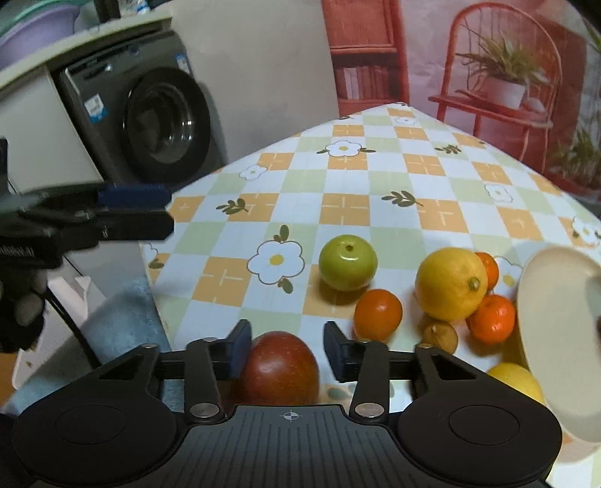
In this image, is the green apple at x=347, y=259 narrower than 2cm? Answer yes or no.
No.
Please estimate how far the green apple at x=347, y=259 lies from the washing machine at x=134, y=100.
0.956m.
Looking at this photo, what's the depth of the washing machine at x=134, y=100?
0.742m.
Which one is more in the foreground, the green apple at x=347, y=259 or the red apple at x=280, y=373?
The red apple.
